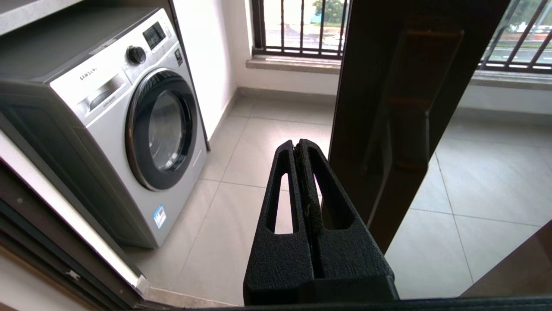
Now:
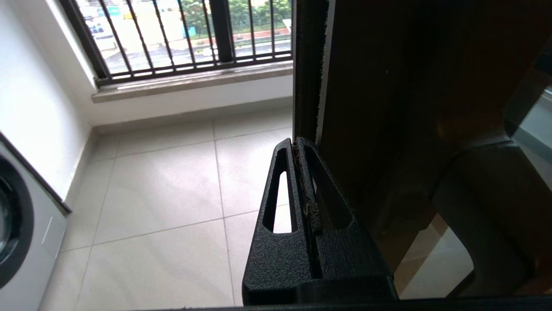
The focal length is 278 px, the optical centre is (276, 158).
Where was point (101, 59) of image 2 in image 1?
[262, 32]
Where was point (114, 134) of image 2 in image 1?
[251, 97]
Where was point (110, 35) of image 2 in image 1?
[277, 12]
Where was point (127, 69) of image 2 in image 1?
[280, 44]
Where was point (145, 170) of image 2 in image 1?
[270, 135]
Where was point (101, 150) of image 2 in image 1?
[238, 108]
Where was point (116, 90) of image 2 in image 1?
[266, 60]
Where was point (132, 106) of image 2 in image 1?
[273, 77]
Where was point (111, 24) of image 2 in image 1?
[282, 3]
